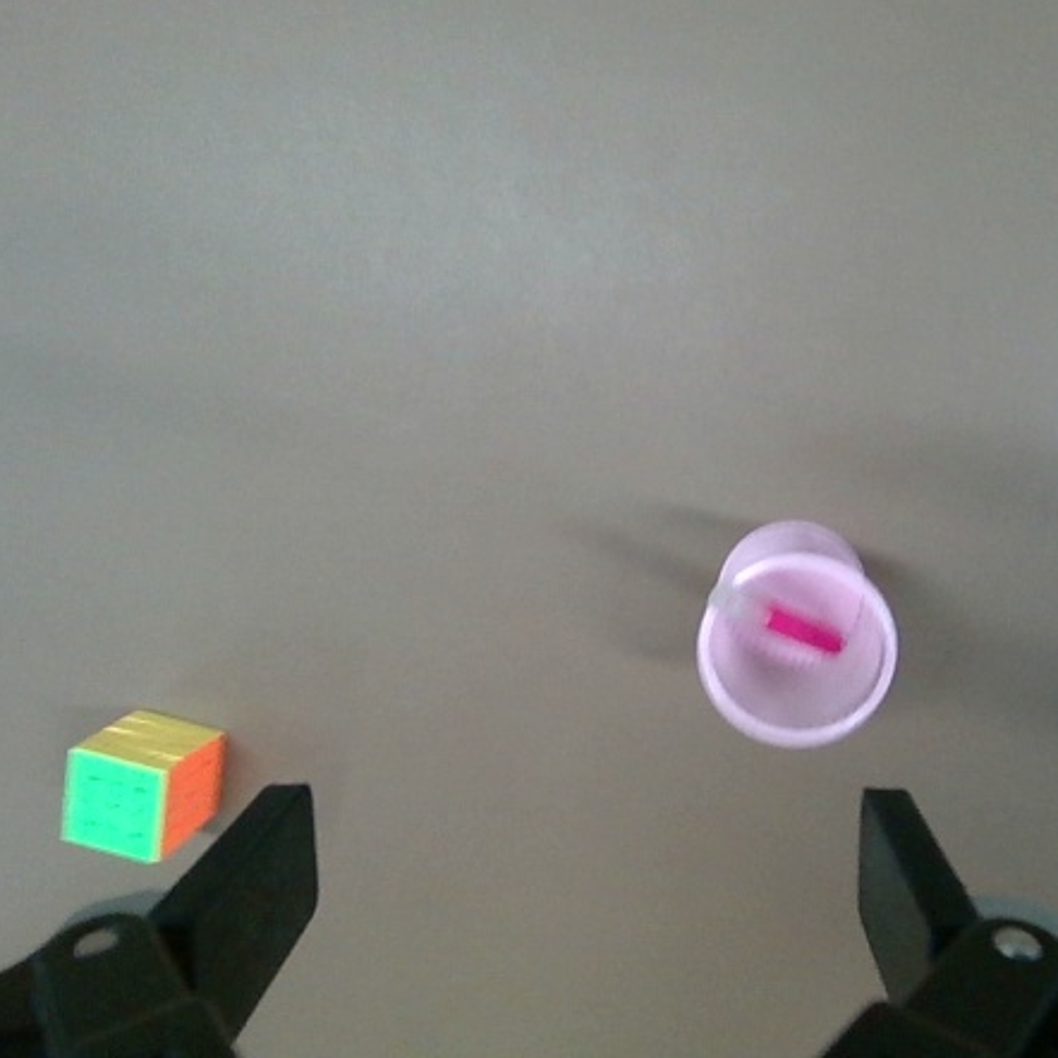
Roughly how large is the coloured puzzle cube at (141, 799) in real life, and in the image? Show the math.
Actual size ≈ 8.5 cm
Edge pixels: (134, 857), (152, 712)
Size in pixels = √((152 - 134)² + (857 - 712)²) = 146 px
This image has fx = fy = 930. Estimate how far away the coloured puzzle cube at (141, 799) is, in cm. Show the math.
Distance from the camera = focal length × actual size / size in pixels = 930 × 8.5 / 146 = 54.1 cm
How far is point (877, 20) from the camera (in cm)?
46.2
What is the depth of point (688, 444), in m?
0.51
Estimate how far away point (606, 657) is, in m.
0.53
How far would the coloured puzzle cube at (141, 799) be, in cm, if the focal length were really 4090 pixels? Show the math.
Distance from the camera = focal length × actual size / size in pixels = 4090 × 8.5 / 146 = 238.1 cm
